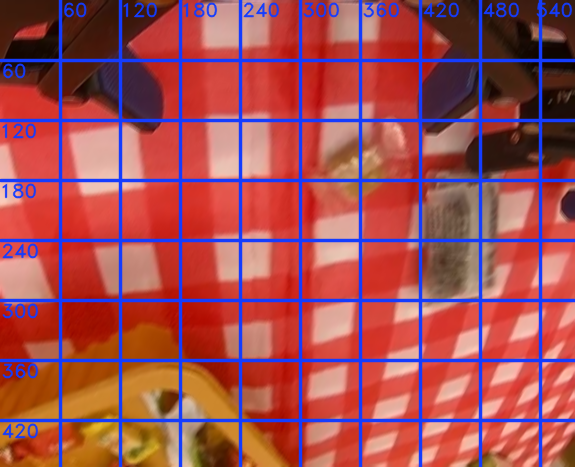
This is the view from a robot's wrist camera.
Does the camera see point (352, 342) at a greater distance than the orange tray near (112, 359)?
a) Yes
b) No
a)
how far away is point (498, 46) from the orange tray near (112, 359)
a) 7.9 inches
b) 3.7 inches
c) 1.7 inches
a)
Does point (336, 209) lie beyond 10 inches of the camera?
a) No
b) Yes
a)
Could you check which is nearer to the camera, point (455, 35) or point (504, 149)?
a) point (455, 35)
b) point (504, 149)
a)
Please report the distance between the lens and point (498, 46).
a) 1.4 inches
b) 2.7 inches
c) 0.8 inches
b)
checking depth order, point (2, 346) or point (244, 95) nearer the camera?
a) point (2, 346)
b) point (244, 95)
b)
